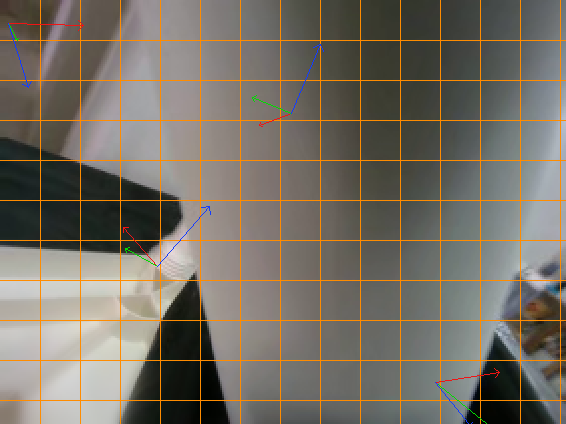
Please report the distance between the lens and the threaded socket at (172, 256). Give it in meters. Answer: 0.371 m.
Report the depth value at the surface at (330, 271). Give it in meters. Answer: 0.051 m.
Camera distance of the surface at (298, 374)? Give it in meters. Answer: 0.062 m.
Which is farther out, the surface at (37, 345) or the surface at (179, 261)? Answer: The surface at (179, 261).
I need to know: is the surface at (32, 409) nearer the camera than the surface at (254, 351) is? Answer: No.
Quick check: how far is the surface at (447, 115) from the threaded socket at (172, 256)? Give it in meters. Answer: 0.360 m.
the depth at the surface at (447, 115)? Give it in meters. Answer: 0.043 m.
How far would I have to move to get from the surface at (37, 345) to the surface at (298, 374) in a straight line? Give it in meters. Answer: 0.301 m.
